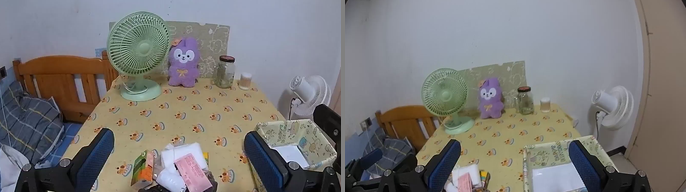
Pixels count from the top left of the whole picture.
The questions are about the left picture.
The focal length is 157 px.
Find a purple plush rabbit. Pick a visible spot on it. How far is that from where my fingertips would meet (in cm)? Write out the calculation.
Where the fingertips would meet: pixel (177, 125), depth ~ 13.1 cm
Purple plush rabbit: pixel (184, 63), depth ~ 66.9 cm
Ahead = object depth - fingertip depth = 66.9 - 13.1 = 53.8 cm
Right of the fingertips ~ 2.5 cm
Down from the fingertips ~ -12.7 cm
Total distance = sqrt(ahead**2 + right**2 + down**2) = sqrt(53.8**2 + 2.5**2 + (-12.7)**2) = 55.3 cm
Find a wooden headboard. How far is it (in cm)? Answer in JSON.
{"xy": [61, 79], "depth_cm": 76.2}
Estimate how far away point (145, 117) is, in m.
0.486
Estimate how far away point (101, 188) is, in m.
0.245
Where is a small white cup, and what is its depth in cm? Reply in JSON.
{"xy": [244, 80], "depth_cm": 69.0}
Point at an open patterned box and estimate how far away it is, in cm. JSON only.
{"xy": [297, 149], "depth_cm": 33.0}
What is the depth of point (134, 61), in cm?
46.9
